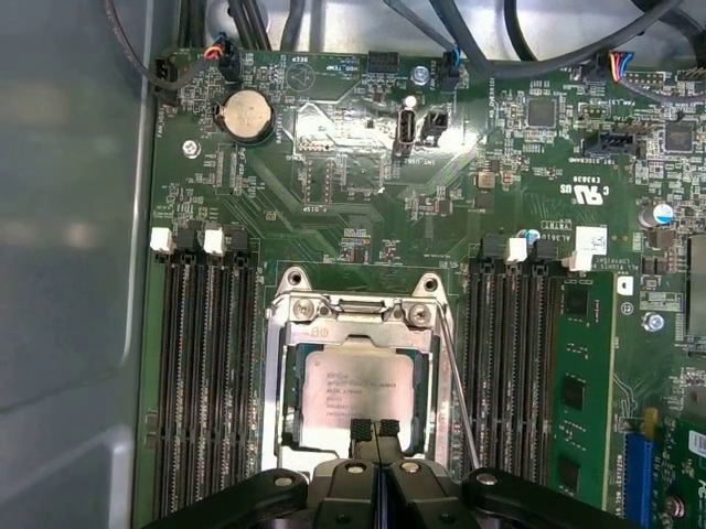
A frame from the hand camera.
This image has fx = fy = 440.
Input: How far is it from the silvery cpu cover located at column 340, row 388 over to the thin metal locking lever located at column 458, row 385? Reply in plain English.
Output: 4.8 cm or so.
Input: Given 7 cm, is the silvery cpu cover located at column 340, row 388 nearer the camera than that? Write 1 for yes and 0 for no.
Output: 0
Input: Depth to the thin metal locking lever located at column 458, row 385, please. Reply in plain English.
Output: Its depth is about 17.7 cm.
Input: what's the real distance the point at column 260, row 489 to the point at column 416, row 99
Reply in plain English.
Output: Roughly 15.5 cm.
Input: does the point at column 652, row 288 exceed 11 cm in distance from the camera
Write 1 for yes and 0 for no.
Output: 1
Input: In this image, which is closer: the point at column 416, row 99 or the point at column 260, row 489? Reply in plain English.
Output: the point at column 260, row 489
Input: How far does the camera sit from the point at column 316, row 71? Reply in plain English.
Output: Roughly 18.4 cm.
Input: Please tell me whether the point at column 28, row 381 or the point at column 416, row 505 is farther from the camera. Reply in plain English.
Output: The point at column 28, row 381, I'd say.
